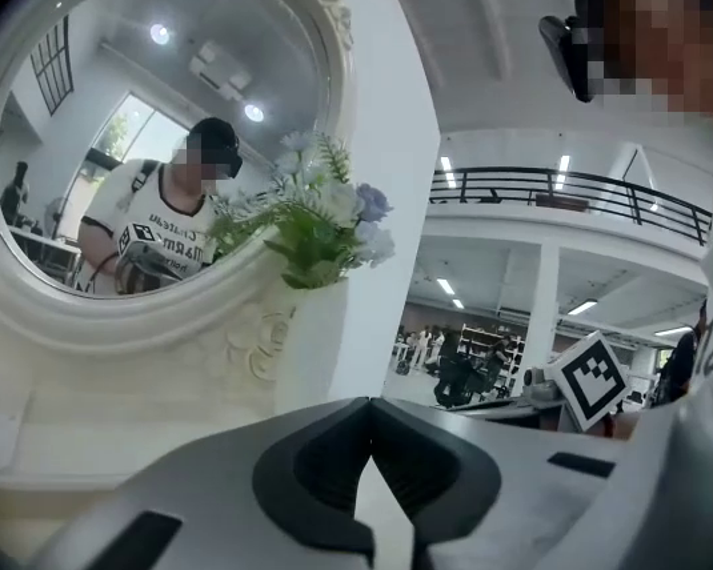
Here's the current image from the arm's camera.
Please tell me the depth of the spot at pixel (288, 428) as seen from the camera. Answer in a sentence. In camera coordinates, the spot at pixel (288, 428) has a depth of 0.068 m.
Range to the spot at pixel (408, 153)? Answer in a sentence. The spot at pixel (408, 153) appears at a camera distance of 0.608 m.
Can you tell how far the spot at pixel (252, 414) is from the camera? Answer in a sentence. Judging by eye, the spot at pixel (252, 414) is 0.233 m from the camera.
What is the Euclidean distance between the spot at pixel (252, 414) and the spot at pixel (320, 369)? Answer in a sentence. The segment joining the spot at pixel (252, 414) and the spot at pixel (320, 369) has a length of 0.124 m.
What's the distance from my viewpoint to the spot at pixel (532, 340)? Answer in a sentence. The distance between the lens and the spot at pixel (532, 340) is 1.643 m.
What distance separates the spot at pixel (352, 454) from the camera? Answer in a sentence. The distance from the camera to the spot at pixel (352, 454) is 0.079 m.
Give me the depth of the spot at pixel (320, 369). Answer in a sentence. The camera is separated from the spot at pixel (320, 369) by 0.243 m.
Checking: how far is the spot at pixel (319, 322) from my camera right now? Answer in a sentence. The image puts the spot at pixel (319, 322) at a depth of 0.241 m.
